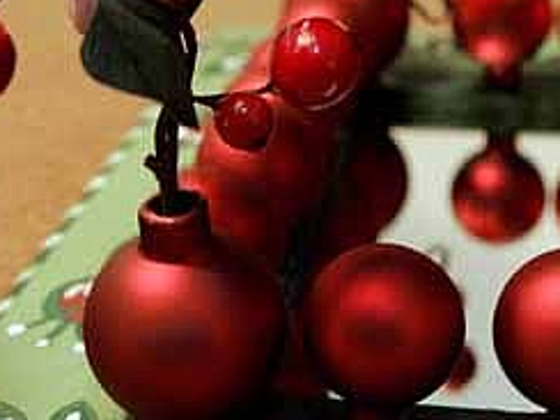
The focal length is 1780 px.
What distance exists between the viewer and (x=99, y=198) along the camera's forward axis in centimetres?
48

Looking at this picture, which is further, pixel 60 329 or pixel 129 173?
pixel 129 173

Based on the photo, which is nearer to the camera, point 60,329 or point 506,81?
point 60,329

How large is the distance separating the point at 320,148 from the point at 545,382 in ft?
0.43

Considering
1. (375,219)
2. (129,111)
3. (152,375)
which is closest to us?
(152,375)

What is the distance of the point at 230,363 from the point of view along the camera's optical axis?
0.34 metres

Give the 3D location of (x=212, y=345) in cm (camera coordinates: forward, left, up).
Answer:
(34, 1, -3)

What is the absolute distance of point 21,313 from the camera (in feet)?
1.37

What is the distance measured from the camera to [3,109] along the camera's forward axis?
1.99 feet

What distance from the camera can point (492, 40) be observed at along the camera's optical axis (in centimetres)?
54

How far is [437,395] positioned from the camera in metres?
0.39

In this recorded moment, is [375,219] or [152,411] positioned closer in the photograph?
[152,411]

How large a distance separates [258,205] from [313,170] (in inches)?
1.2

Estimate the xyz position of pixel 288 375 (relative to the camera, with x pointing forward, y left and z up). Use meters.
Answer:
(0.40, 0.00, -0.04)

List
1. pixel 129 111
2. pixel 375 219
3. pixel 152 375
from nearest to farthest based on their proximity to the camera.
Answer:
1. pixel 152 375
2. pixel 375 219
3. pixel 129 111

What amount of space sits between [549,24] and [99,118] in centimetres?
16

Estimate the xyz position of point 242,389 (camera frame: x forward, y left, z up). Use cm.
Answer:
(35, 1, -3)

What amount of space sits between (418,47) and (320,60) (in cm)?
27

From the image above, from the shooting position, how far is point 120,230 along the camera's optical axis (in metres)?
0.46

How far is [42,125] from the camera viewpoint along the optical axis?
59cm

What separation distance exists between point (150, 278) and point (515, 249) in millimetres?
160

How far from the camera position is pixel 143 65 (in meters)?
0.31
